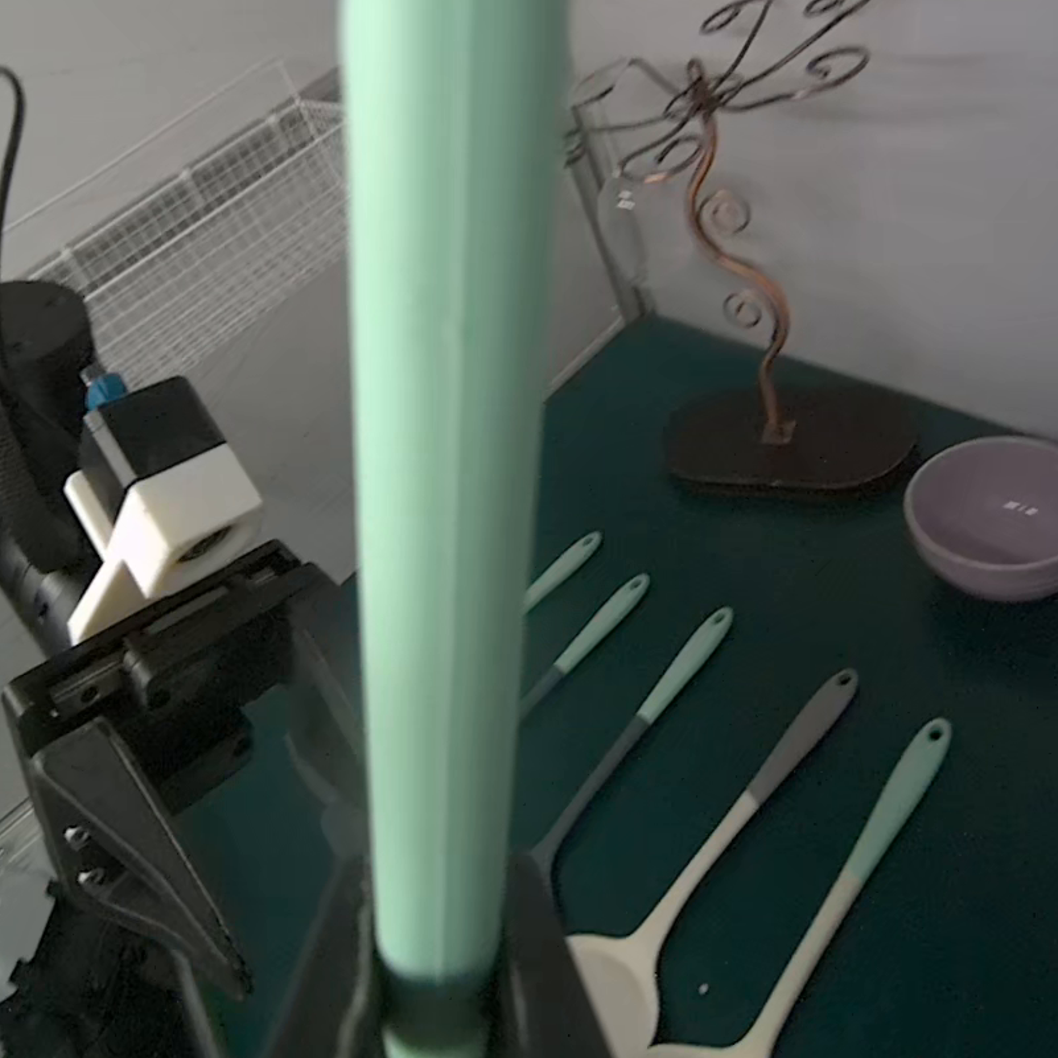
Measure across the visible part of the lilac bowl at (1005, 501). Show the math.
Actual span ~ 12.0 cm
Edge pixels: (1007, 436), (1007, 601)
Span in pixels = 601 - 436 = 165 px
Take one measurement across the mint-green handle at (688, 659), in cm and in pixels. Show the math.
Actual span ~ 11.0 cm
Edge pixels: (643, 719), (729, 608)
Span in pixels = sqrt((729 - 643)**2 + (719 - 608)**2) = 140 px
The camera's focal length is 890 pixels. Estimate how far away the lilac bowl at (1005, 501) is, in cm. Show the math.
Distance from the camera = focal length * actual span / span in pixels = 890 * 12.0 / 165 = 64.7 cm
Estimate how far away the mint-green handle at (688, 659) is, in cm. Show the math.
Distance from the camera = focal length * actual span / span in pixels = 890 * 11.0 / 140 = 69.9 cm
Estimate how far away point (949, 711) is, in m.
0.595
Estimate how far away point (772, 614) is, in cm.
70.4
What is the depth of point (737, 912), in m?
0.552
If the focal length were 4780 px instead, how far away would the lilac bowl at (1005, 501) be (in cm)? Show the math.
Distance from the camera = focal length * actual span / span in pixels = 4780 * 12.0 / 165 = 347.6 cm
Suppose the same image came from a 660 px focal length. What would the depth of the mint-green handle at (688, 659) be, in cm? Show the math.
Distance from the camera = focal length * actual span / span in pixels = 660 * 11.0 / 140 = 51.9 cm
